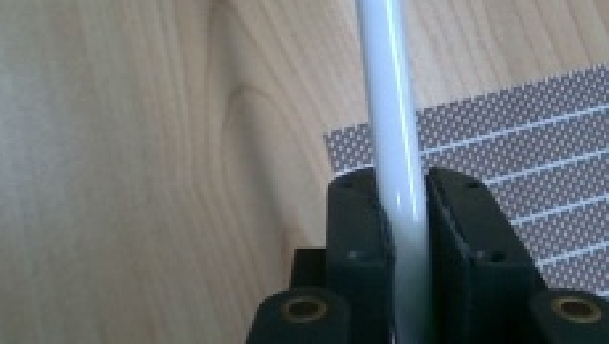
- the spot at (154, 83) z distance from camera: 7 inches.
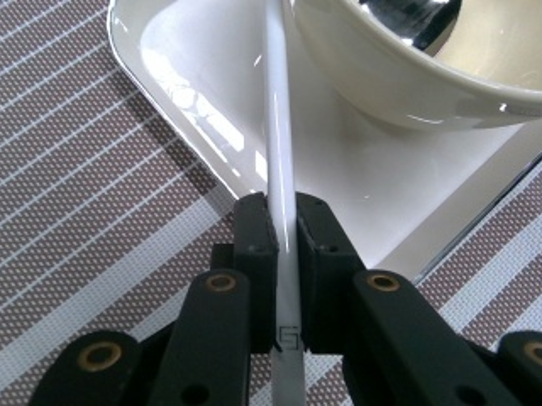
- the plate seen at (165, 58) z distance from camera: 6 inches.
